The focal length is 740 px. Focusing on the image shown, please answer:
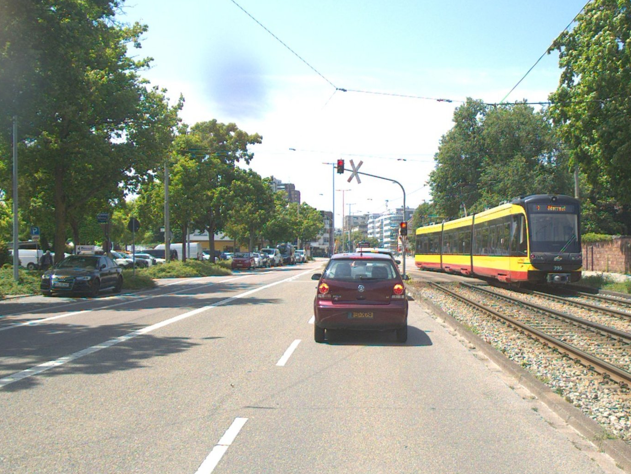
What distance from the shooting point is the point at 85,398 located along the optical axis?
7.83m

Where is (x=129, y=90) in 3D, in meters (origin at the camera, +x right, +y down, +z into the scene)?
(-8.11, -6.09, 33.35)

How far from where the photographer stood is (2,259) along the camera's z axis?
114 ft

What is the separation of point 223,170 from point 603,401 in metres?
56.1

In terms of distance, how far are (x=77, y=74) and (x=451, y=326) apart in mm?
15090

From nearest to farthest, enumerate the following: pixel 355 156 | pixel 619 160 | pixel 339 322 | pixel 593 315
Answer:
pixel 339 322
pixel 593 315
pixel 619 160
pixel 355 156

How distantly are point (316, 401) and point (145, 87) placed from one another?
26145 millimetres

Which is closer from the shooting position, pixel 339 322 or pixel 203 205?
pixel 339 322

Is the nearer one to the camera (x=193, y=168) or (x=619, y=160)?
(x=619, y=160)

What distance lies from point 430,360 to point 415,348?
1.42 meters

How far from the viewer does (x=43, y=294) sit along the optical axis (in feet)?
91.6

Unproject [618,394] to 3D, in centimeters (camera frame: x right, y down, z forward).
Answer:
(337, 167, 801)

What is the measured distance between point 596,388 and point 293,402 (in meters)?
3.63

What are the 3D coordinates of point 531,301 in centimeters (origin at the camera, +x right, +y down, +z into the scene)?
(673, 193, 2277)

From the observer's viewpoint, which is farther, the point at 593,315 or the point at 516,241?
the point at 516,241

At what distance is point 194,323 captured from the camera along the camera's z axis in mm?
15876

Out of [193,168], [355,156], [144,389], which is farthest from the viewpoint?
[193,168]

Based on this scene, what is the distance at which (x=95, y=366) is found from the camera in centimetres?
982

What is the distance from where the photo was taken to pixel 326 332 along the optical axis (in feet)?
42.1

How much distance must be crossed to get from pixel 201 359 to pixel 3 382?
9.01ft

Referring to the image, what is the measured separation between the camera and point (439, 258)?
51.1 m

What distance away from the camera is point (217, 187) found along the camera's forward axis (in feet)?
216

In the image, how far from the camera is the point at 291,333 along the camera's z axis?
45.5 feet
